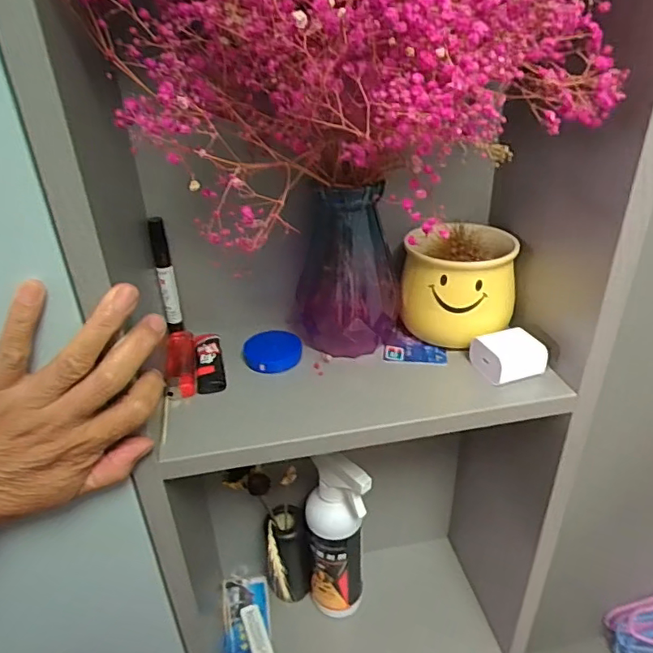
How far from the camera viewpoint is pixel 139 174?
0.415 metres

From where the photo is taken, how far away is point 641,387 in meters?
1.092

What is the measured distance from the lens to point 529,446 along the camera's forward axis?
0.477 metres

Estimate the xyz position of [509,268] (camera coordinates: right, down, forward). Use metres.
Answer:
(0.152, -0.049, 0.438)

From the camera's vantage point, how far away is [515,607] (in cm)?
55.6

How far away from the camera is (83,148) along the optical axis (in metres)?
0.264

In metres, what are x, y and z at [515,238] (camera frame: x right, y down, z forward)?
(0.159, -0.074, 0.443)

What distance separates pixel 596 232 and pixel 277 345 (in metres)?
0.260

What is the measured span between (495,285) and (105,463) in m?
0.316

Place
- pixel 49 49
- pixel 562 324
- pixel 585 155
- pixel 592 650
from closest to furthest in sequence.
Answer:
pixel 49 49, pixel 585 155, pixel 562 324, pixel 592 650

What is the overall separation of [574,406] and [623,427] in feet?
2.778

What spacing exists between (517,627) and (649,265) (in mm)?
767

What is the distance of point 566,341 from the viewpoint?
411 millimetres

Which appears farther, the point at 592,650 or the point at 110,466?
the point at 592,650

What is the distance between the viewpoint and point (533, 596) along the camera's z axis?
53.4cm

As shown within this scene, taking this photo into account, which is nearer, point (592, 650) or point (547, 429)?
point (547, 429)

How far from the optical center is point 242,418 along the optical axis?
41.1cm

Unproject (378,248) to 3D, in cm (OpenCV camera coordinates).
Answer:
(4.1, -6.2, 41.8)

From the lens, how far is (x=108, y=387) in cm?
28.8

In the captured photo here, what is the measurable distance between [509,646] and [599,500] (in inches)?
27.28

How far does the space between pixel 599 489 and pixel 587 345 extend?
92.9cm

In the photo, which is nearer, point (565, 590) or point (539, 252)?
point (539, 252)

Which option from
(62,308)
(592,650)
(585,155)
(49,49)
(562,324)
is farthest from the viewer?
(592,650)
